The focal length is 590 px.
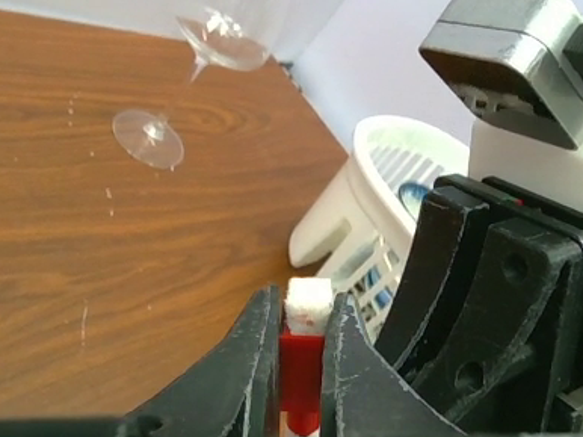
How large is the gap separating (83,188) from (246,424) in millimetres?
490

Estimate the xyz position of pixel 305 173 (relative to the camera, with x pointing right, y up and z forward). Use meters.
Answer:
(0.020, 0.060, 0.788)

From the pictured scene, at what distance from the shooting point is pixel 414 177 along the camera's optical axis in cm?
73.4

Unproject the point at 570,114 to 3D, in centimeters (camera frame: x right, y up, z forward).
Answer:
(7.4, 2.8, 15.0)

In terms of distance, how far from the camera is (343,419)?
0.074 m

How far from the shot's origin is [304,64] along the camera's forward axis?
1.025 m

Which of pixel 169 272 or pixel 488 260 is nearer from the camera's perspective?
pixel 488 260

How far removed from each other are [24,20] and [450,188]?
0.597m

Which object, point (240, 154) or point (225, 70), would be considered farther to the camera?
point (225, 70)

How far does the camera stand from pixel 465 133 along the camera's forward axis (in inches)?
33.53

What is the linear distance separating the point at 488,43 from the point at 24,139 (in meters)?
0.477

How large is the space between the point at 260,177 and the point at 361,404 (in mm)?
641

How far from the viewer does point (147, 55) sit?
2.432ft

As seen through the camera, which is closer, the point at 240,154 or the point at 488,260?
the point at 488,260

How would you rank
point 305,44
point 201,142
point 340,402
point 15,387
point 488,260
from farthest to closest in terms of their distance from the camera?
1. point 305,44
2. point 201,142
3. point 15,387
4. point 488,260
5. point 340,402

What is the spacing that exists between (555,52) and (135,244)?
0.442 metres

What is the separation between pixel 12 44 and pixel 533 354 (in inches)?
23.65

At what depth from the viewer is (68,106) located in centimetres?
59.3

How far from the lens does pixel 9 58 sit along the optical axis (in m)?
0.588

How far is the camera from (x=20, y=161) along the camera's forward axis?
51.3 centimetres

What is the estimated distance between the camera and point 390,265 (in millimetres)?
534

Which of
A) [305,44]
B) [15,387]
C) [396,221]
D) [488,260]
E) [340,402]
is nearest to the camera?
[340,402]

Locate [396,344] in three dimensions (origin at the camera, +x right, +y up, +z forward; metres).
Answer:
(0.033, -0.039, 0.181)
